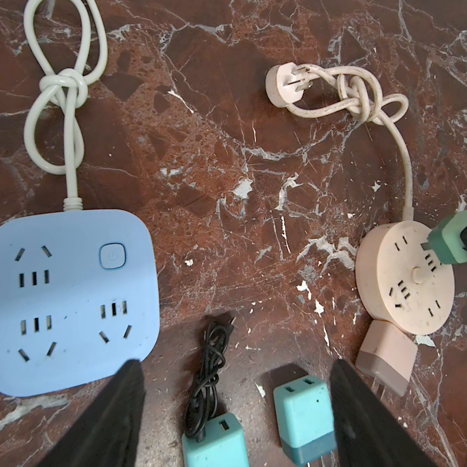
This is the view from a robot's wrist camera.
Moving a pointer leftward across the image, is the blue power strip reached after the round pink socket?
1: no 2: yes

2

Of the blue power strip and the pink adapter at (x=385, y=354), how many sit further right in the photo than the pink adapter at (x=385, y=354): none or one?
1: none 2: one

1

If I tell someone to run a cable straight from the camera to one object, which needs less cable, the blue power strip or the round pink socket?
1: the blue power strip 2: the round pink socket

1

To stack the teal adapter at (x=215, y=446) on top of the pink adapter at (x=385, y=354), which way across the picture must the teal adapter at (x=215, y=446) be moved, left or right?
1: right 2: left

1

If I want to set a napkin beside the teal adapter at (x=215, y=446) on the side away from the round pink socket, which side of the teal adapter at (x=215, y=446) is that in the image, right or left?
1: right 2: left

2

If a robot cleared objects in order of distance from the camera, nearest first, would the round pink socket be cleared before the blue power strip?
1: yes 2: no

2

